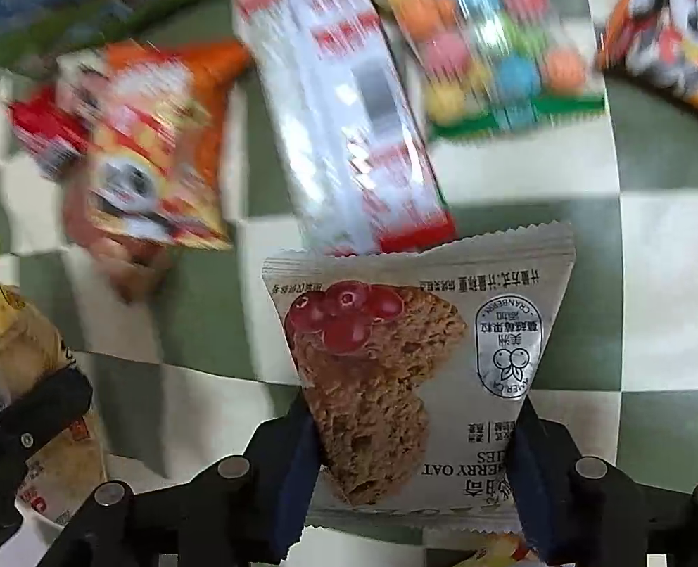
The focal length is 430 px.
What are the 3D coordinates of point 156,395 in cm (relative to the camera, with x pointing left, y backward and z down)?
(10.9, -22.0, 6.2)

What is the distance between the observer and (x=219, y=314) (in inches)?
7.64

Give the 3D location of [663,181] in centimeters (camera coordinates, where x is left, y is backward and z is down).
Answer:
(-10.8, -11.9, -3.6)

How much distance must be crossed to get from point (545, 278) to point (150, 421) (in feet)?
0.745

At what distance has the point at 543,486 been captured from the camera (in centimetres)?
6.8

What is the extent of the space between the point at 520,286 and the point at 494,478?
0.046m

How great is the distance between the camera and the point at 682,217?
0.387 ft

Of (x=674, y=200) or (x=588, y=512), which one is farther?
(x=674, y=200)

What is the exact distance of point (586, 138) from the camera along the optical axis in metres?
0.129

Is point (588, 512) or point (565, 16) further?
point (565, 16)

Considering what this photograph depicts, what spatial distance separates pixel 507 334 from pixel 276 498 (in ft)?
0.179

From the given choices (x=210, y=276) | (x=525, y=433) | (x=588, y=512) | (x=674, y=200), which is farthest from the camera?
(x=210, y=276)

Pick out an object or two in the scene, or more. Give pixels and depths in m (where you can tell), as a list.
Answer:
- orange panda packet (153, 147): 0.172 m
- white cranberry oat cookie packet (414, 330): 0.088 m
- red-and-white packet (344, 105)

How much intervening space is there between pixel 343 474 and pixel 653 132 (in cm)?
14.8

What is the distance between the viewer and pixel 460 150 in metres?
0.146

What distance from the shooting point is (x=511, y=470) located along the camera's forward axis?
8.5 cm

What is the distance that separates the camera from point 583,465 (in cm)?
6.7

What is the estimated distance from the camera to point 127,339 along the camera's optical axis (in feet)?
0.735
